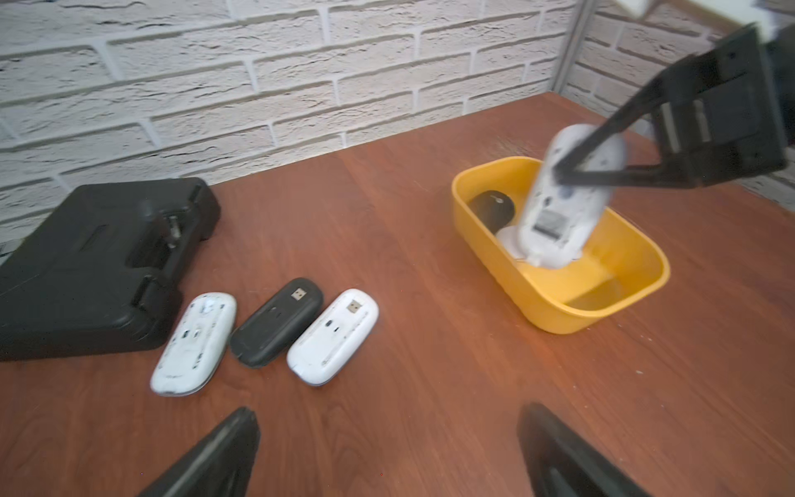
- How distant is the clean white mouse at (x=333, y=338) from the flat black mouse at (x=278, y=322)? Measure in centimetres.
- ~6.6 cm
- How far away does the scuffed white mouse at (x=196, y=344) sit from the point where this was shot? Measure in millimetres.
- The scuffed white mouse at (x=196, y=344) sits about 295 mm away.
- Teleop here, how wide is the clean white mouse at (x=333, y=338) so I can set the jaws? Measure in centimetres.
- Best guess: 5.4 cm.
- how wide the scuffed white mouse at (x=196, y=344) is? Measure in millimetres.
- Close to 59 mm.
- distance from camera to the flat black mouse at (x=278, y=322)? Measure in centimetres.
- The camera is 30.7 cm from the flat black mouse at (x=278, y=322).
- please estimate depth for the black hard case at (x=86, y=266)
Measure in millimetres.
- Roughly 311 mm.
